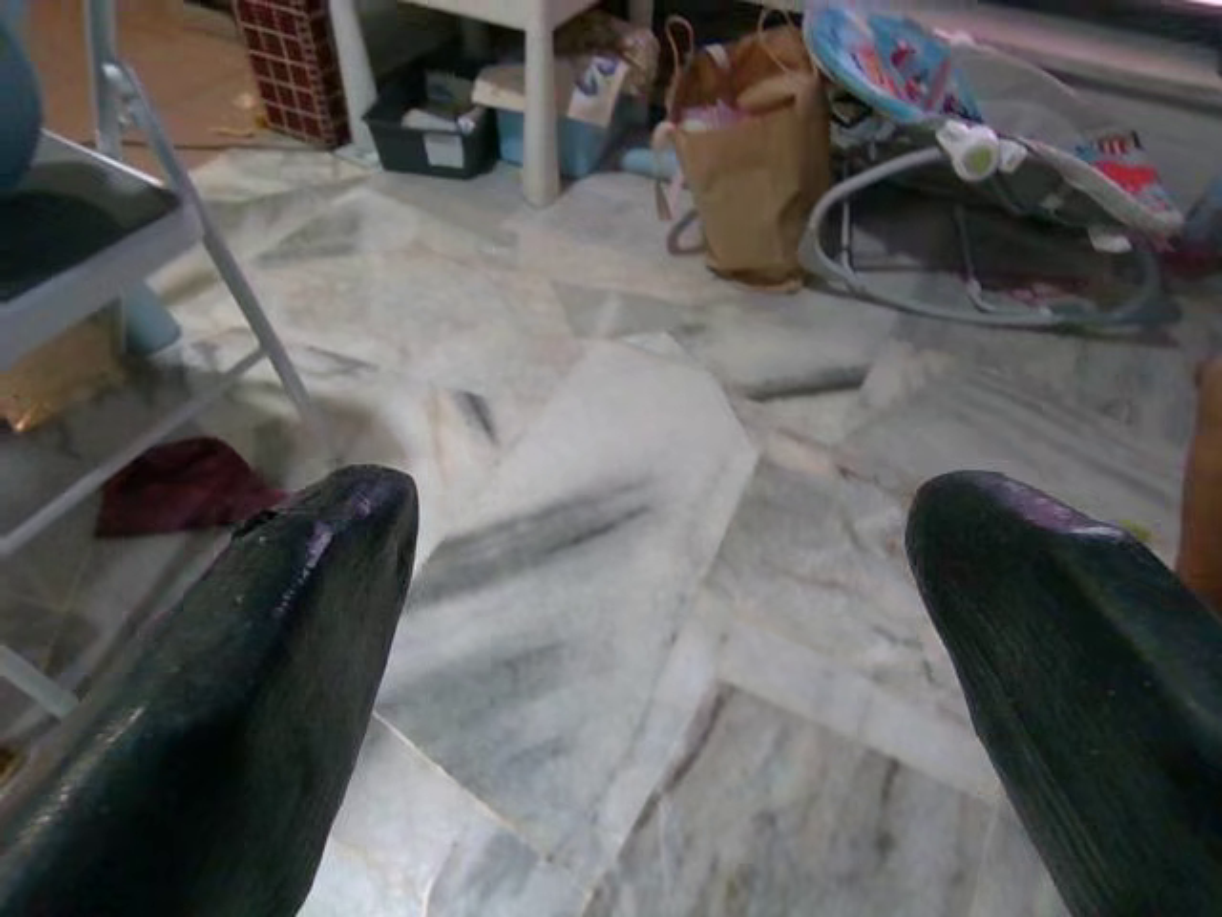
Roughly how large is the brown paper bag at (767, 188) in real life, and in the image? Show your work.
Real size ≈ 39.3 cm
Edge pixels: (722, 49), (799, 285)
Size in pixels = sqrt((799 - 722)^2 + (285 - 49)^2) = 248 px
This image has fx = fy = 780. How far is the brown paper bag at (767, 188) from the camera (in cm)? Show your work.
Depth = focal length * real size / size in pixels = 780 * 39.3 / 248 = 123.6 cm
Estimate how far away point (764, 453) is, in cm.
105.7
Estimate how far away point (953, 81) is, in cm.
132.3
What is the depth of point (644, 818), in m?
0.749
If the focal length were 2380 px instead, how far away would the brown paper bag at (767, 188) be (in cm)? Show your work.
Depth = focal length * real size / size in pixels = 2380 * 39.3 / 248 = 377.2 cm
